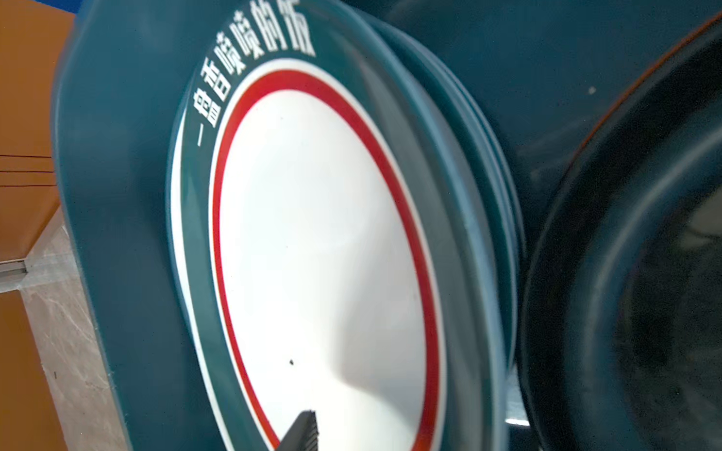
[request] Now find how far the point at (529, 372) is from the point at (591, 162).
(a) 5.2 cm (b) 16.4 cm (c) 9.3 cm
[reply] (a)
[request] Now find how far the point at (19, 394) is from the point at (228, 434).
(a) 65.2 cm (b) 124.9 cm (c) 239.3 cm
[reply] (a)
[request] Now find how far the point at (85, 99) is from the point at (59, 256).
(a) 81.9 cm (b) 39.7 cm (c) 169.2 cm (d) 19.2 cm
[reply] (b)
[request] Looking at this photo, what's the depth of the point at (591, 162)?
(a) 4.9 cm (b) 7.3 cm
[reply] (b)
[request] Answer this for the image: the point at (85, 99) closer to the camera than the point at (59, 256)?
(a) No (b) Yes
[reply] (b)
